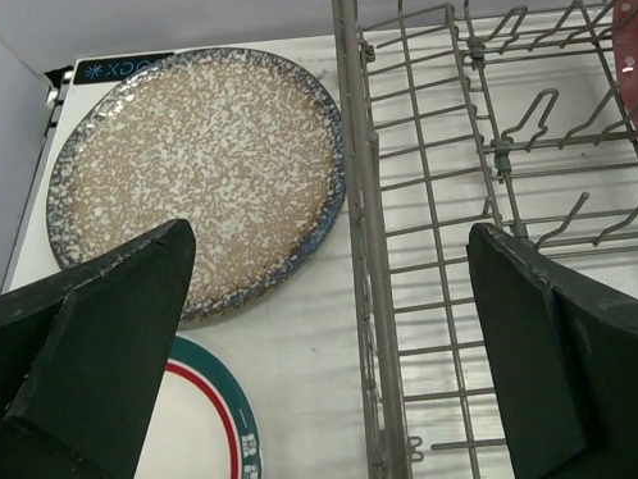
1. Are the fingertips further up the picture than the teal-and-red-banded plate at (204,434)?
Yes.
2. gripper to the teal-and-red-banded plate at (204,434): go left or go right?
Left.
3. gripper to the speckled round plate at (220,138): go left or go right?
Left.
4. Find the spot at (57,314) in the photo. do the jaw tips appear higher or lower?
Higher.
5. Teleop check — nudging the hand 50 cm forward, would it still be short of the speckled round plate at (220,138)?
No.
